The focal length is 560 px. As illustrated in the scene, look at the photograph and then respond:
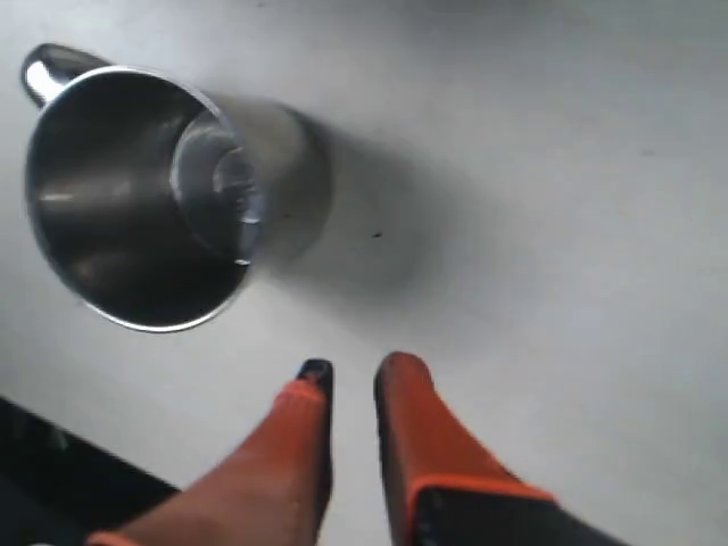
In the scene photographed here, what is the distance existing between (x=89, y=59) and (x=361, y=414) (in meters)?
0.203

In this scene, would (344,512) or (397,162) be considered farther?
(344,512)

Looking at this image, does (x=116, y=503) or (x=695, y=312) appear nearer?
(x=695, y=312)

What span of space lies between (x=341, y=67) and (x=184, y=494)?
7.44 inches

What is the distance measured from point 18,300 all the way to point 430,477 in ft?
0.968

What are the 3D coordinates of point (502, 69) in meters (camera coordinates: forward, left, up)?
(0.216, -0.054, 0.069)

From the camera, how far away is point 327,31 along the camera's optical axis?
0.225m

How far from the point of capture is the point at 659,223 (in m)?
0.211

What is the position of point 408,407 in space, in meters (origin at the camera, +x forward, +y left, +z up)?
(0.093, -0.008, -0.026)

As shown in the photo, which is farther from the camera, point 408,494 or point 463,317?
point 463,317

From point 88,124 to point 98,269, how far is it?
0.049m

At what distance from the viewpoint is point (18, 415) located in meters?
0.331

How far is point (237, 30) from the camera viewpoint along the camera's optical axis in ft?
0.768

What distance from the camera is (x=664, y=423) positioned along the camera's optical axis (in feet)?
0.733

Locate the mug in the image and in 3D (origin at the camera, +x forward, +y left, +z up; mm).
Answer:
(148, 198), at (231, 88, 21)

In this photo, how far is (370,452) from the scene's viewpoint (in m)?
0.263

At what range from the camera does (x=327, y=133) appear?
233 mm

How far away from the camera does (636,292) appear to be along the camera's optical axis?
21.7cm
